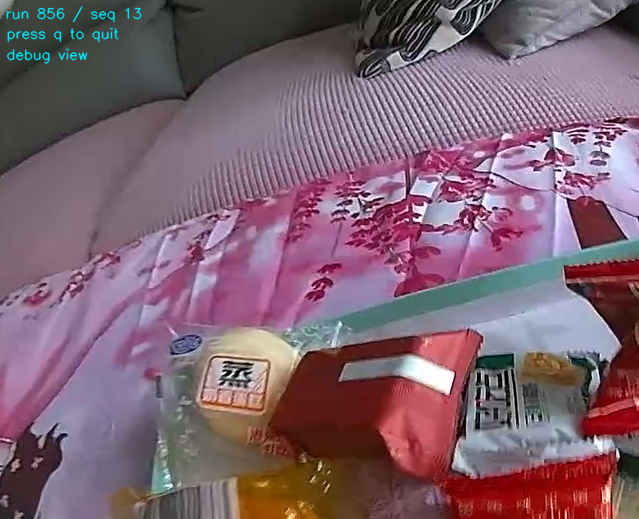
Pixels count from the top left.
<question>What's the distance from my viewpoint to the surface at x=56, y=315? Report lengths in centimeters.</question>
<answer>42 cm</answer>
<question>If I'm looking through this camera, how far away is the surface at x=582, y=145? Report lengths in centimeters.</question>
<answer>36 cm</answer>
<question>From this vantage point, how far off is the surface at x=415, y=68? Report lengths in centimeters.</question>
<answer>52 cm</answer>
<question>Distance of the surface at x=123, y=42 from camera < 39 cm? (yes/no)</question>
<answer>No</answer>
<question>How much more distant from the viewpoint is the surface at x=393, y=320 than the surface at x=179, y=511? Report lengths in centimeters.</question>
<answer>9 cm</answer>
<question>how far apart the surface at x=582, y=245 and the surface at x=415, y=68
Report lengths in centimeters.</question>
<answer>32 cm</answer>
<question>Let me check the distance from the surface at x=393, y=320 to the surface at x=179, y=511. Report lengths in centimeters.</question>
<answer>14 cm</answer>
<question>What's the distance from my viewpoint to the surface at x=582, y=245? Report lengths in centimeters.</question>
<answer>28 cm</answer>
